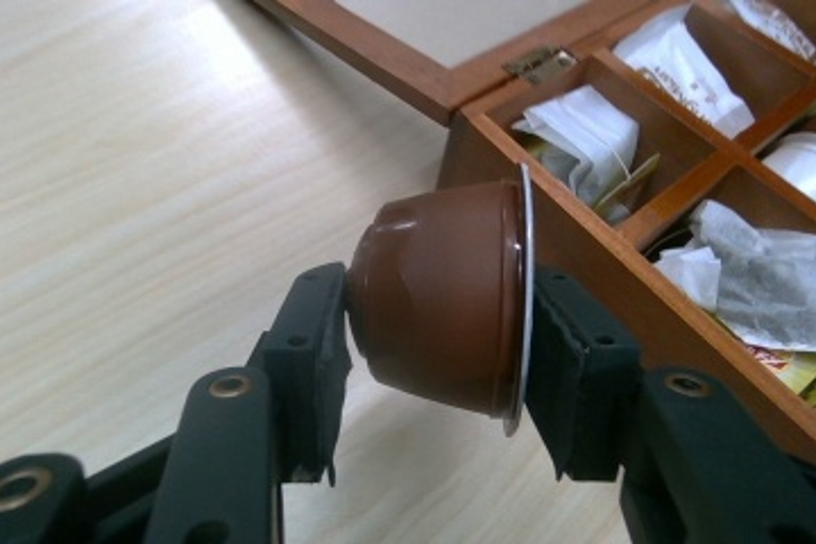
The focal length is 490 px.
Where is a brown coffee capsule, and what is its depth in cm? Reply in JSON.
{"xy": [443, 307], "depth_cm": 8.7}
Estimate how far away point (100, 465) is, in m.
0.147
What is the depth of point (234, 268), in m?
0.183
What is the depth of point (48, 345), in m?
0.164
